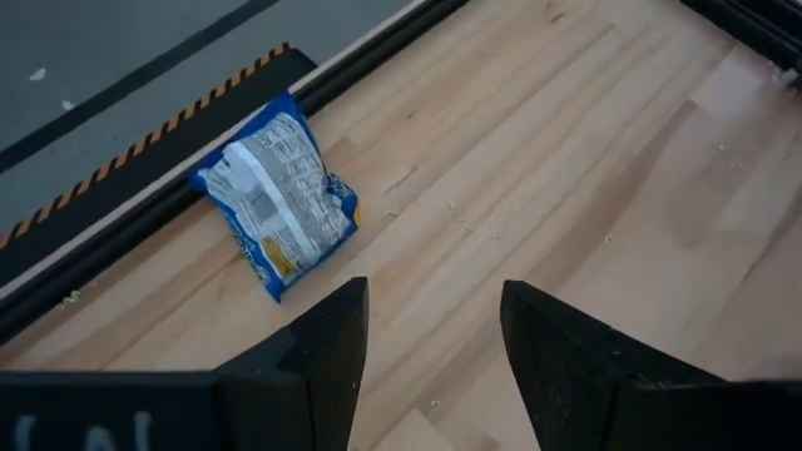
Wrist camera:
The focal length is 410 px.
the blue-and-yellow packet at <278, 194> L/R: Left.
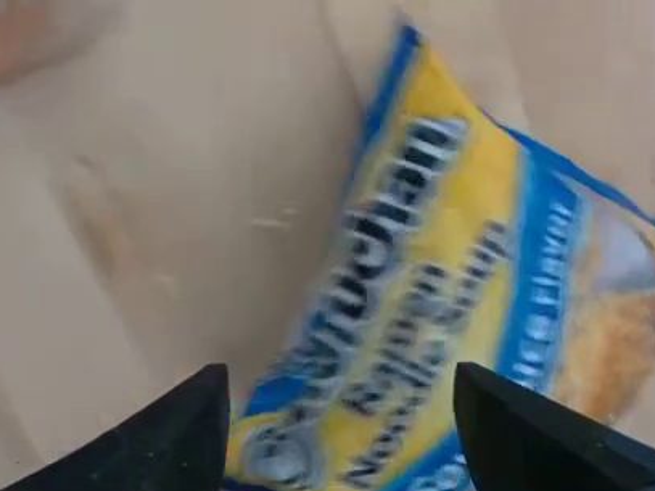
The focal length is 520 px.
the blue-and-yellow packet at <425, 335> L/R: Right.
